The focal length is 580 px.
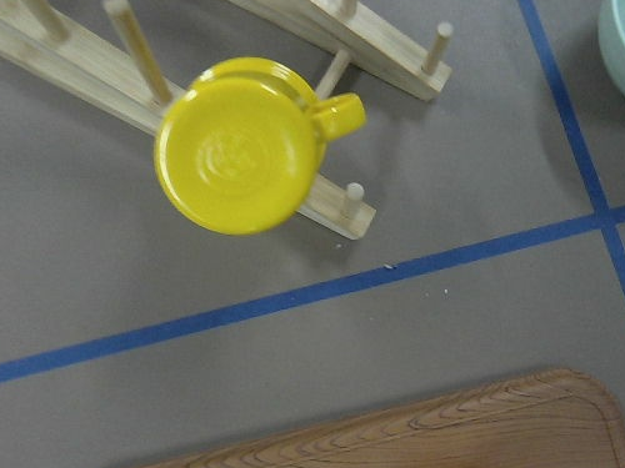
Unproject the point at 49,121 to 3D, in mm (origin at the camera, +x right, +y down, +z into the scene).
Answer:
(-152, -65, 345)

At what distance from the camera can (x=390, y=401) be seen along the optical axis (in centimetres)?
31.3

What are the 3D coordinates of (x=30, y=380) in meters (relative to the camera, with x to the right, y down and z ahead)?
(-0.149, 0.078, 0.314)

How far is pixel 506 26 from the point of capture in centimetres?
36.3

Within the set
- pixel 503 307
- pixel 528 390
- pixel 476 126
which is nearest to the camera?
pixel 528 390

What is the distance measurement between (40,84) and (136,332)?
0.159 m

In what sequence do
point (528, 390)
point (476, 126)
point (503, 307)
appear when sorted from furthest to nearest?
point (476, 126), point (503, 307), point (528, 390)

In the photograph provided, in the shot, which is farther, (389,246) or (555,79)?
(555,79)

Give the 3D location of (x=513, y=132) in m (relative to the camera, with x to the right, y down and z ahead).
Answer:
(0.122, -0.062, 0.348)

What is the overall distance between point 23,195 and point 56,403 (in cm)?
11.8

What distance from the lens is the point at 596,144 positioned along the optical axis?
34.6 cm

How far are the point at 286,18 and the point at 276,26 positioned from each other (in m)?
0.011

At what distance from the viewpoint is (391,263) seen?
330 mm

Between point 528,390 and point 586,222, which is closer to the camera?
point 528,390

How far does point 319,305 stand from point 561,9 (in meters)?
0.244

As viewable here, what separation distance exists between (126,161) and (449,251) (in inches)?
7.60

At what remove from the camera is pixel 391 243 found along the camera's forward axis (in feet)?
1.090

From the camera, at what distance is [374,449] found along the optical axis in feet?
0.963

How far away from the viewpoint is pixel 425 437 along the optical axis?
295 millimetres

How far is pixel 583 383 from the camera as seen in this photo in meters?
0.305

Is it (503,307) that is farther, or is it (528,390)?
(503,307)

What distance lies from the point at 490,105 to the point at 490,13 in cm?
6.3

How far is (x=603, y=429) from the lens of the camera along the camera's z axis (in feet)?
0.979
